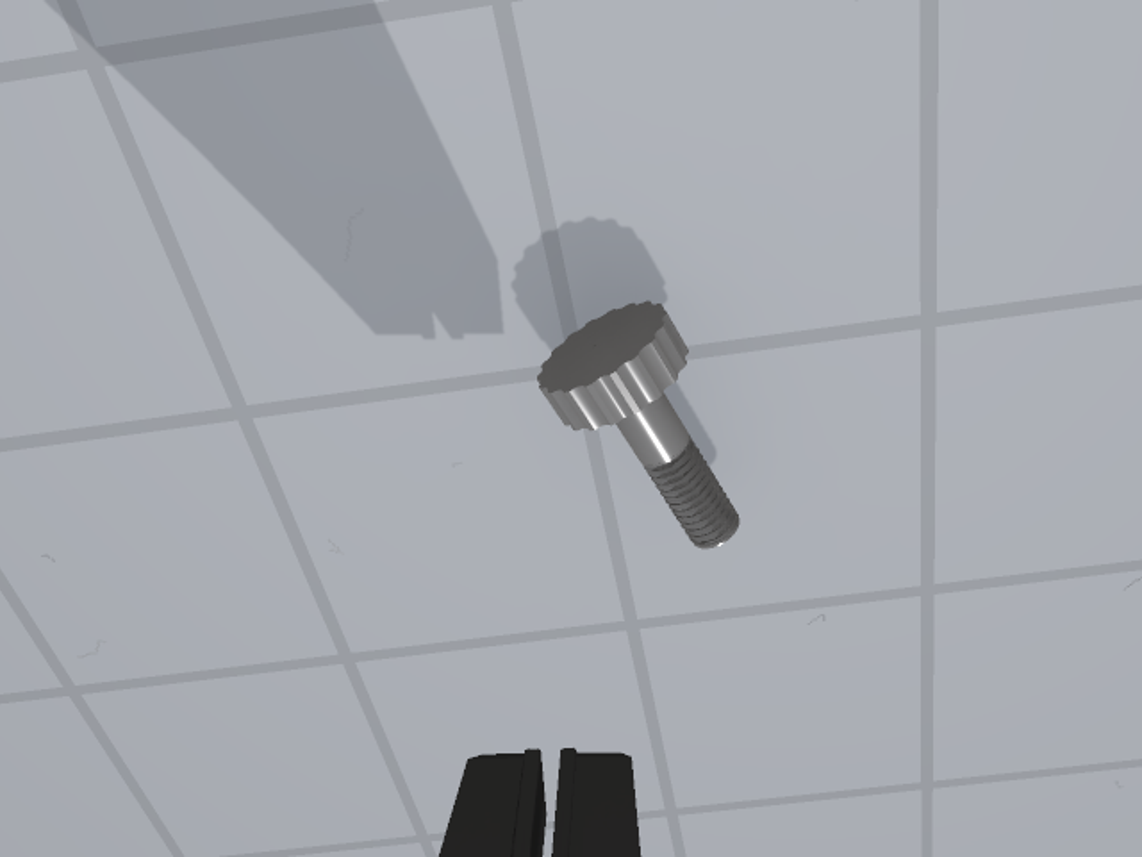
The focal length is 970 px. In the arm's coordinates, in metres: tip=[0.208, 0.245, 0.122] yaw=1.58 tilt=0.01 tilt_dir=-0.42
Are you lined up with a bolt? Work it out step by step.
Bolt: at (618, 386)
Where the gripper would land: (579, 501)
Gap right in the picture: about 0.007 m
Gap up in the picture: about 0.031 m
Picture right, in the arm's axes = (cos(yaw), sin(yaw)) = (cos(1.58), sin(1.58)) = (-0.009, 1.000)
Picture up, in the arm's axes = (-sin(yaw), cos(yaw)) = (-1.000, -0.009)
Move = gap right * picture right + gap up * picture up = 0.007 * (-0.009, 1.000) + 0.031 * (-1.000, -0.009) = (-0.031, 0.007) m
Target = tip + move = (0.208, 0.245) + (-0.031, 0.007) = (0.177, 0.252) m
Length of the move = sqrt((-0.031)^2 + 0.007^2) = 0.032 m
Lined up (within 0.02 m)? 0.032 >= 0.02, so no
